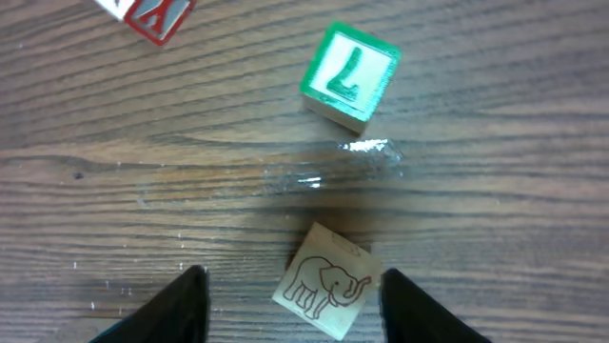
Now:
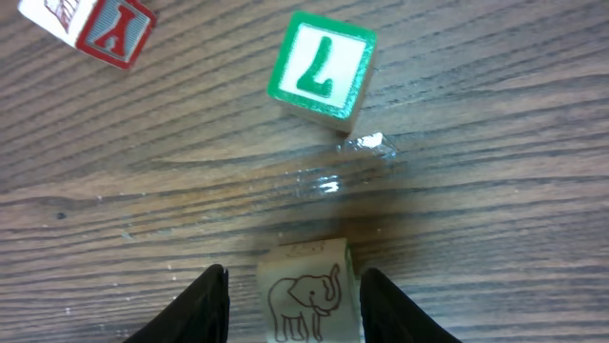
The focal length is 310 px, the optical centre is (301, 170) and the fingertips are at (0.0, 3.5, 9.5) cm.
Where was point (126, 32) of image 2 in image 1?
[167, 12]
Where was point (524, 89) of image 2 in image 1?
[516, 116]
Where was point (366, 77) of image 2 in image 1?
[386, 87]
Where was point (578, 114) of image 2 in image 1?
[557, 144]
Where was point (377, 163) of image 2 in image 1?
[382, 164]
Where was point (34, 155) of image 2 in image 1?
[58, 115]
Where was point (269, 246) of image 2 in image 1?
[275, 226]
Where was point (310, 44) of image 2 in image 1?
[343, 51]
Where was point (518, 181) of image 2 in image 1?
[500, 195]
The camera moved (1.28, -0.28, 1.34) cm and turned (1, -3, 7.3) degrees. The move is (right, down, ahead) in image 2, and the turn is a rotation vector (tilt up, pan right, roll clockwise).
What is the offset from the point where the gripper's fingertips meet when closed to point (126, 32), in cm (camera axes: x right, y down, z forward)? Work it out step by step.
Same point in image 1: (167, 12)
Lens distortion: small
With the camera's turn undone = (167, 12) rotated by (-1, 3, -7.3) degrees = (169, 39)
Disparity in x = 169 − 126 = 43 px
Pixels from centre = 169 − 301 = -132 px
Depth = (focal length × move right − pixels from centre × move ahead) ÷ disparity = (310 × 1.28 − (-132) × 1.34) ÷ 43 = (396.8 − (-176.88)) ÷ 43 = 573.68 ÷ 43 = 13.3 cm
Right of the camera = (x − centre x) × depth ÷ focal length = (126 − 301) × 13.3 ÷ 310 = -7.5 cm
Down from the camera = (y − centre y) × depth ÷ focal length = (32 − 170) × 13.3 ÷ 310 = -5.9 cm
From the fingertips = (right, down, depth) − fingertips = (-7.5, -5.9, 13.3) − (0.0, 3.5, 9.5) = (-7.5, -9.4, 3.8) cm
Is that point where the fingertips would close? no
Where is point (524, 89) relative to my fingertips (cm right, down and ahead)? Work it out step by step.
Same point in image 1: (516, 116)
Lens distortion: small
With the camera's turn undone = (516, 116) rotated by (-1, 3, -7.3) degrees = (531, 91)
Disparity in x = 531 − 524 = 7 px, too small to triangulate
Depth by eye ≈ 11.6 cm
Right of the camera ≈ 8.5 cm
Down from the camera ≈ -3.1 cm
From the fingertips = (right, down, depth) − fingertips = (8.5, -3.1, 11.6) − (0.0, 3.5, 9.5) = (8.5, -6.6, 2.1) cm
Is that point where the fingertips would close? no
